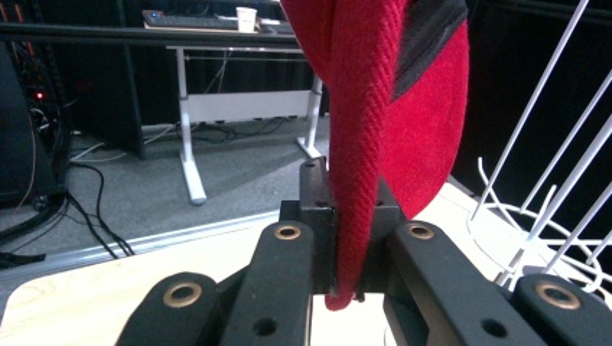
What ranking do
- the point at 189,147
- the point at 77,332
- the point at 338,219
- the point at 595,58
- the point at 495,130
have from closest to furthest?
1. the point at 338,219
2. the point at 77,332
3. the point at 595,58
4. the point at 495,130
5. the point at 189,147

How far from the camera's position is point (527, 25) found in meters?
1.144

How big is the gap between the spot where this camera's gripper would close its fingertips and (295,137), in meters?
2.071

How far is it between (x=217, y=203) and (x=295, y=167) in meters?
0.538

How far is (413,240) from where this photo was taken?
7.2 centimetres

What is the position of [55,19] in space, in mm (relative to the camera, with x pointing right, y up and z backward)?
(-1113, 685, -1382)

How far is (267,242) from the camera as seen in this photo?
71mm

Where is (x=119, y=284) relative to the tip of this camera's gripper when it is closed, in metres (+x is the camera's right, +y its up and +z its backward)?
(-0.255, -0.138, -0.294)

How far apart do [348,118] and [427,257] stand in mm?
35

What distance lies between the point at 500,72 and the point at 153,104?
1847 mm

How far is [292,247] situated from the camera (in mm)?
69

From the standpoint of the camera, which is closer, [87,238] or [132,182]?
[87,238]

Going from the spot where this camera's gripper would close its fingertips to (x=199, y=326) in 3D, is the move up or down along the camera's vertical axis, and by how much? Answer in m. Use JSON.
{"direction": "down", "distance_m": 0.017}

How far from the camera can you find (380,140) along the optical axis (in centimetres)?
7.3

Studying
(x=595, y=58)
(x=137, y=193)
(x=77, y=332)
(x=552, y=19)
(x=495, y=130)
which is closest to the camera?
(x=77, y=332)

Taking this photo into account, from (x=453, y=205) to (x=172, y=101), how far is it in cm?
181.7

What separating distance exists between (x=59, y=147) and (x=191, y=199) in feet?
2.198

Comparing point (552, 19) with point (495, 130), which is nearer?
point (552, 19)

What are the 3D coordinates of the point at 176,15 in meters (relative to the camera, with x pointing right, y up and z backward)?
(-0.547, 0.671, -1.317)

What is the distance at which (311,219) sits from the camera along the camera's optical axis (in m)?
0.083

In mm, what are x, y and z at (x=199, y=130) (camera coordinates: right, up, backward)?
(-703, 286, -2073)

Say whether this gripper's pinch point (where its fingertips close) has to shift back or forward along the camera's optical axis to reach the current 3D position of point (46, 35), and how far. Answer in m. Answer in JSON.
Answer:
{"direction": "forward", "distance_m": 0.644}

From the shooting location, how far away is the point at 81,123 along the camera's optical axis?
5.400 ft

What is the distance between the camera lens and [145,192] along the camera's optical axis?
1487 mm

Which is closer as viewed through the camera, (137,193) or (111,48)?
(111,48)

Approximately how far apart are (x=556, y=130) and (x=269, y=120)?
1.721m

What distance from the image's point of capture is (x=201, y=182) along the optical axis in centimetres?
160.6
